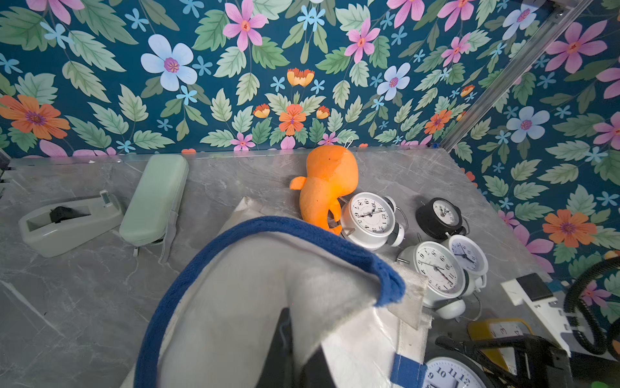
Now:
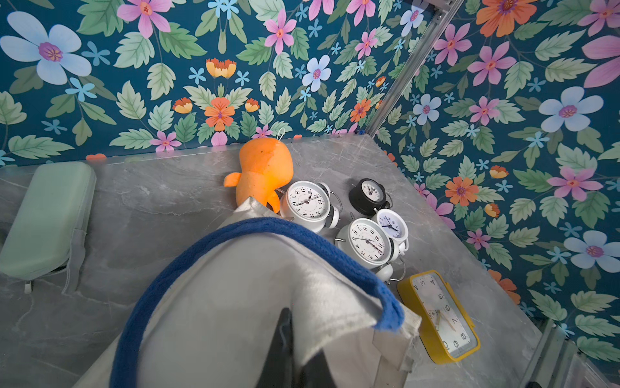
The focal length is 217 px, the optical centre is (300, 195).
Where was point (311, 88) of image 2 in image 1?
[385, 97]
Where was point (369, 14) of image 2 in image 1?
[464, 17]
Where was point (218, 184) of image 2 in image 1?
[284, 185]
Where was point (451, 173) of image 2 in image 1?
[555, 204]
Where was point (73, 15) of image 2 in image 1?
[192, 35]
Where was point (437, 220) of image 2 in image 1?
[528, 259]
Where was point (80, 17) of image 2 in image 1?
[196, 36]
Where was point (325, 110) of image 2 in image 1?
[396, 119]
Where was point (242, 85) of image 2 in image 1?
[317, 93]
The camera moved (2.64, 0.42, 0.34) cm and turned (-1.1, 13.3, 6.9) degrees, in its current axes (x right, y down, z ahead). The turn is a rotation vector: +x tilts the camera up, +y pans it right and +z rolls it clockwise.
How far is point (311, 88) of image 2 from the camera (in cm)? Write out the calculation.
Same point in image 1: (385, 97)
Lens distortion: small, but non-square pixels can throw off triangulation
Depth ≈ 58.8 cm
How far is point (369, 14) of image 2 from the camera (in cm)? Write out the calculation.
Same point in image 1: (464, 17)
Lens distortion: small, but non-square pixels can throw off triangulation
Depth ≈ 50.5 cm
